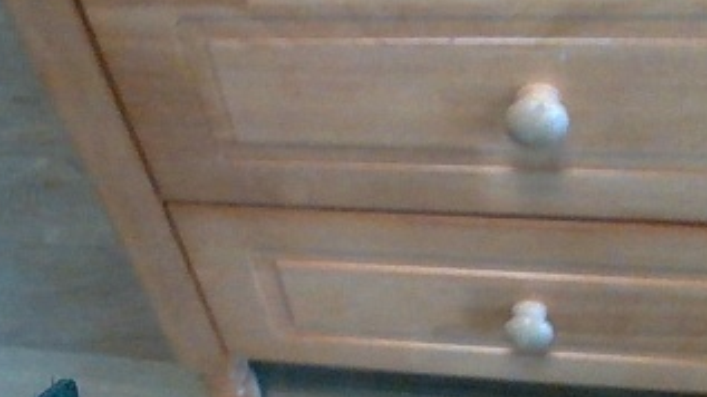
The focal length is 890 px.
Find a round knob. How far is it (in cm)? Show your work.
Position in the image: (538, 121)
Edges: (537, 83), (537, 146)
Size in the image = 146 − 83 = 63 px
Real size ≈ 2.6 cm
Distance = focal length × real size ÷ size in the image = 890 × 2.6 ÷ 63 = 36.7 cm
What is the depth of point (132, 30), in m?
0.371
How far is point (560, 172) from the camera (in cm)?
39.6
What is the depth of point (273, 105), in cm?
39.2
